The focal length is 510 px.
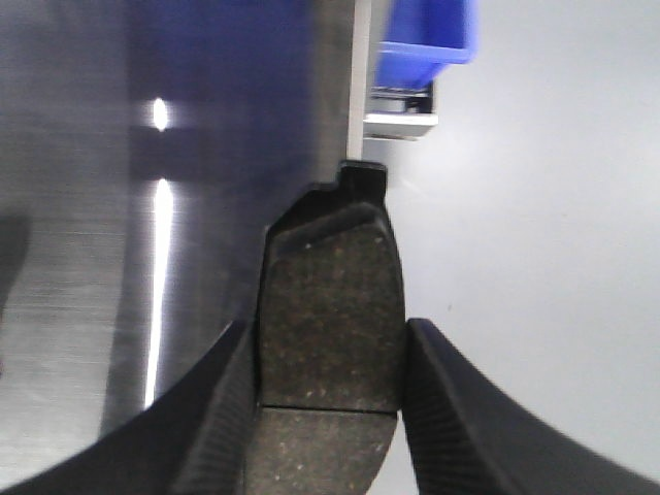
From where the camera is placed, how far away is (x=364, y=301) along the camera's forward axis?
11.1cm

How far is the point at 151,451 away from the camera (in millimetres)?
67

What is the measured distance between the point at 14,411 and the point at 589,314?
1.138m

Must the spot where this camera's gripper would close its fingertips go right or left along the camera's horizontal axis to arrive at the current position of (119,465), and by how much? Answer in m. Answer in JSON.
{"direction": "left", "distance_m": 0.026}

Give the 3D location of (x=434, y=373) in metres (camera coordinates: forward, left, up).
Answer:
(0.093, -0.019, -0.026)

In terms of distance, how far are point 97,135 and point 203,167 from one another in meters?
0.075

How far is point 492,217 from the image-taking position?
117.1 centimetres

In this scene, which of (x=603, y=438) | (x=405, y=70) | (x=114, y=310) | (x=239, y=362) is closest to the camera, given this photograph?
(x=239, y=362)

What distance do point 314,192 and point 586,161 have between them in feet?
4.046

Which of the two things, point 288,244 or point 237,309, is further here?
point 237,309

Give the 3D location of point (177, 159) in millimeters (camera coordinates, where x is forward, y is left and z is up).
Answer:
(340, 100, 47)

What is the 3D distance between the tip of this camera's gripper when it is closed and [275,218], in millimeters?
220

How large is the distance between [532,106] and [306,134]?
101.6 centimetres

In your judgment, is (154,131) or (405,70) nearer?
(154,131)

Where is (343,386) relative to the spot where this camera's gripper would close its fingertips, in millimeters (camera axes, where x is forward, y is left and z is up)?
(-6, -4, -5)

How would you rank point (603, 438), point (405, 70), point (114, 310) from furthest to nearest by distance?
point (603, 438) → point (405, 70) → point (114, 310)

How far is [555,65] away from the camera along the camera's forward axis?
1211 millimetres

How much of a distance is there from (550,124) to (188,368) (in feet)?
3.659

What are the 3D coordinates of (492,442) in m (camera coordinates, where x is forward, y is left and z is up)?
(0.070, -0.023, -0.029)

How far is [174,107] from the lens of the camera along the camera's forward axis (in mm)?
345

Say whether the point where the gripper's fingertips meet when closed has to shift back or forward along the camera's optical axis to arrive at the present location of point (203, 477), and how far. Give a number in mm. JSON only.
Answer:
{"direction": "back", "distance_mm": 48}

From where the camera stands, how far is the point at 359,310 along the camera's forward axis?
0.366 feet

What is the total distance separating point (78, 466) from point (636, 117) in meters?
1.390

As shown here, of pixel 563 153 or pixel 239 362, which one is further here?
pixel 563 153

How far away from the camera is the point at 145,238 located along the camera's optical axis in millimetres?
333

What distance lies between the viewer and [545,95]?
120.3 centimetres

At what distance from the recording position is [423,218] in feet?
3.847
